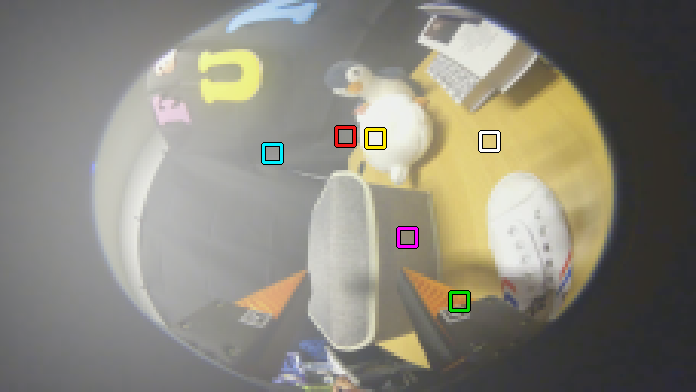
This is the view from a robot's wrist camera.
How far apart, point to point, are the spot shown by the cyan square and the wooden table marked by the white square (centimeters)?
97.5
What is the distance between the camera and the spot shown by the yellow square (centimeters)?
28.6
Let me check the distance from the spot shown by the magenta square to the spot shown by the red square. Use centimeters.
65.0
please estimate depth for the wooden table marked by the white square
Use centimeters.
17.7
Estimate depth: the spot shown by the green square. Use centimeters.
8.2
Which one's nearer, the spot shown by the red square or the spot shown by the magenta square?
spot shown by the magenta square
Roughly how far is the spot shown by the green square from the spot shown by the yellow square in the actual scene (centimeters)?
28.7
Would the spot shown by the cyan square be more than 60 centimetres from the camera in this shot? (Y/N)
Y
